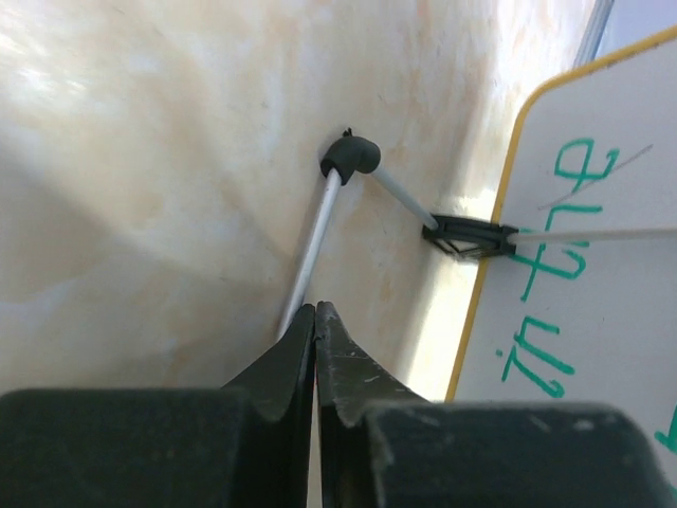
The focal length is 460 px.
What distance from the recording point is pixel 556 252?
206 millimetres

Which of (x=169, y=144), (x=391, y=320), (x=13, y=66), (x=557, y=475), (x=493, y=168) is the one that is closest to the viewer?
(x=557, y=475)

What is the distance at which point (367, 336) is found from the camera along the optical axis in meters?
0.203

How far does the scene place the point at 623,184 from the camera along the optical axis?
0.622 feet

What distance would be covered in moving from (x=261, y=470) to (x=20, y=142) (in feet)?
0.219

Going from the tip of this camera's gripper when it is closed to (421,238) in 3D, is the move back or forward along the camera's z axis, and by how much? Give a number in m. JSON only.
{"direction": "forward", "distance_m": 0.084}

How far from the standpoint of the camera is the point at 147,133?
92mm

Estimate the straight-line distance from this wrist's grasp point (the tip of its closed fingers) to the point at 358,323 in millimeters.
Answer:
47

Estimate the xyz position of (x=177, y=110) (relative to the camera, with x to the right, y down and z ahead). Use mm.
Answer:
(-35, -31, 97)

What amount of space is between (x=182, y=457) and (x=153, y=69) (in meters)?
0.083

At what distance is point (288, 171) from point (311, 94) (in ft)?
0.079

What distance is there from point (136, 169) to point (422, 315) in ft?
0.639

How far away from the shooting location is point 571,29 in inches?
17.61

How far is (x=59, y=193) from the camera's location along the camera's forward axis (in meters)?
0.080

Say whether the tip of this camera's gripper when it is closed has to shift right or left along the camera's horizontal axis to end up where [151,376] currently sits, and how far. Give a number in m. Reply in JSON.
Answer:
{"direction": "left", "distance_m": 0.036}

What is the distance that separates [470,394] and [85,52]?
211 mm

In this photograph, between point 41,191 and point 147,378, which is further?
point 147,378

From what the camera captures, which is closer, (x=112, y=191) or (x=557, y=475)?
(x=557, y=475)

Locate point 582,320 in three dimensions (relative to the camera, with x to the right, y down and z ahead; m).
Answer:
(0.098, 0.027, 0.188)

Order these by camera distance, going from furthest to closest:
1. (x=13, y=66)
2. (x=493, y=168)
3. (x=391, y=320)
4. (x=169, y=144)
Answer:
(x=493, y=168) > (x=391, y=320) > (x=169, y=144) > (x=13, y=66)

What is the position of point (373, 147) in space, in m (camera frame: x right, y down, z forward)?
(0.012, -0.037, 0.161)

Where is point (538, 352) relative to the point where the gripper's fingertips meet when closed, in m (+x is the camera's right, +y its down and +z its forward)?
(0.094, 0.023, 0.051)

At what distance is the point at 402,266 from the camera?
8.62 inches

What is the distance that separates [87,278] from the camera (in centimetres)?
8.7

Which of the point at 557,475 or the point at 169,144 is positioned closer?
the point at 557,475

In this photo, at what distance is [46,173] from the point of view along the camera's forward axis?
0.077 meters

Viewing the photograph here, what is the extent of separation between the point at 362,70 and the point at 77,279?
0.369 feet
